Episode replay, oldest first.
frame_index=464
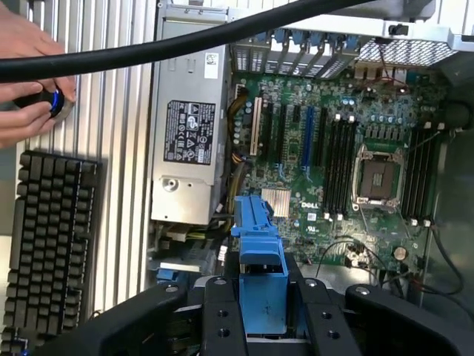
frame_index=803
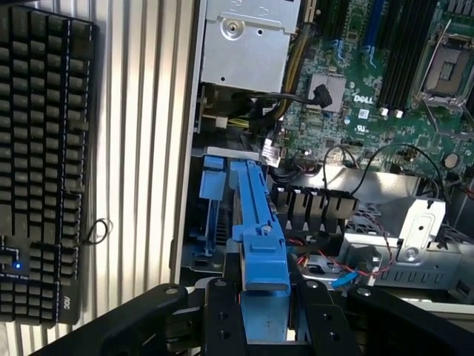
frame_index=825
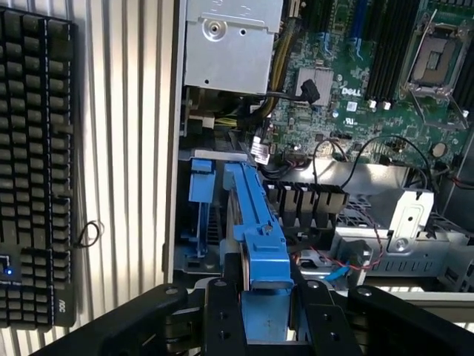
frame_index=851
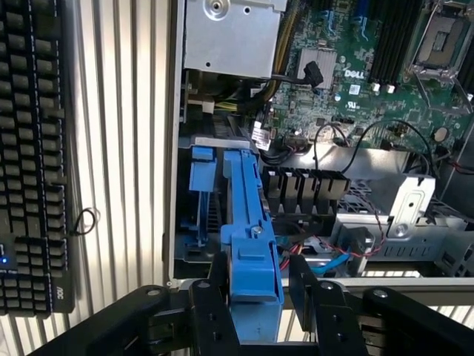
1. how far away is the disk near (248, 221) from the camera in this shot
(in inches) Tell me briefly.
Estimated at 6 inches.
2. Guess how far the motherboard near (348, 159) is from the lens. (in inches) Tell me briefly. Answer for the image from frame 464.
Approximately 18 inches.
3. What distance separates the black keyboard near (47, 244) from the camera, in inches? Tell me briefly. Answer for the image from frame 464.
About 18 inches from the camera.
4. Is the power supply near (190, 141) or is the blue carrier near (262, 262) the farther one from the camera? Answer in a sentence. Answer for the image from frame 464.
The power supply lies farther out.
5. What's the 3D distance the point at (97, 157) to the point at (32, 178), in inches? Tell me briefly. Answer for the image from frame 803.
Straight line: 3 inches.
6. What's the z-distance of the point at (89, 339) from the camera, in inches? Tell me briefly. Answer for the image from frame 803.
3 inches from the camera.
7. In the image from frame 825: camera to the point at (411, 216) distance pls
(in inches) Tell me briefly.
Maybe 14 inches.
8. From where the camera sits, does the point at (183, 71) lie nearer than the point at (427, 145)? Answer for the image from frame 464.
Yes
